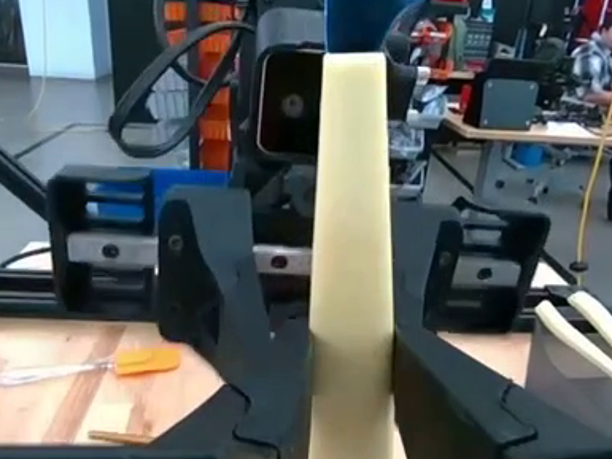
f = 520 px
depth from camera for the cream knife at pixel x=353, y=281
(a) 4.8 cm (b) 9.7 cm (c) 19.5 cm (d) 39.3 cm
b
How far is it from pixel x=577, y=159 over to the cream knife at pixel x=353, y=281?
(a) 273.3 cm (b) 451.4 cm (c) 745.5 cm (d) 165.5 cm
b
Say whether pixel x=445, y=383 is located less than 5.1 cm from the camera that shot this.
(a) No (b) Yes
a
